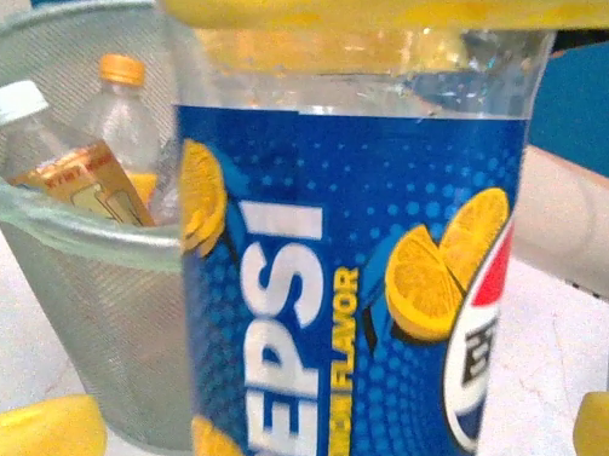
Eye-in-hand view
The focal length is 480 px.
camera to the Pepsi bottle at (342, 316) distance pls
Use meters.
About 0.068 meters.
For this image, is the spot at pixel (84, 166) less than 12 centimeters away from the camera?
no
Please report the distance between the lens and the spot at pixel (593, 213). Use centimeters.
I'd estimate 61.5 centimeters.
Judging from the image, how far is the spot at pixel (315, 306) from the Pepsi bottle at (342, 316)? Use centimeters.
Roughly 0.4 centimeters.
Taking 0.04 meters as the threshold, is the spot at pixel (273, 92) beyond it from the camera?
yes
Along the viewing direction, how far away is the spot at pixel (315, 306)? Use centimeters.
Maybe 6.8 centimeters.
